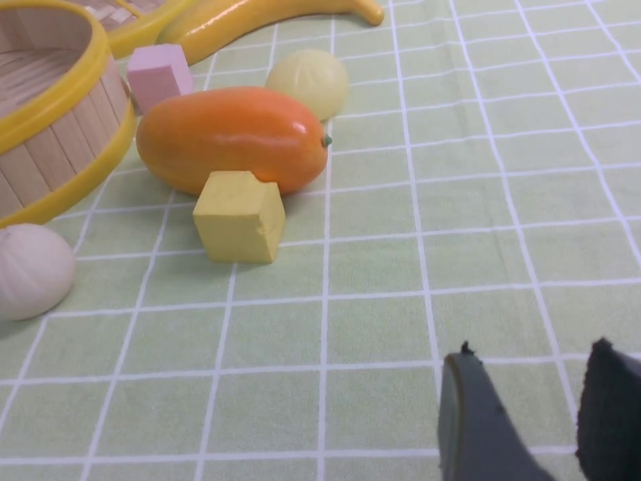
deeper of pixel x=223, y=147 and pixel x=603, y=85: pixel x=603, y=85
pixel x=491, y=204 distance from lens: 12.5 inches
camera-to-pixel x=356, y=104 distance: 16.0 inches
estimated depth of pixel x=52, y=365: 11.1 inches
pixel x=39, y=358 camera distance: 11.2 inches
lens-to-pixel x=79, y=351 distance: 11.2 inches
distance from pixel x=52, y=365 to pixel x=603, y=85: 13.7 inches
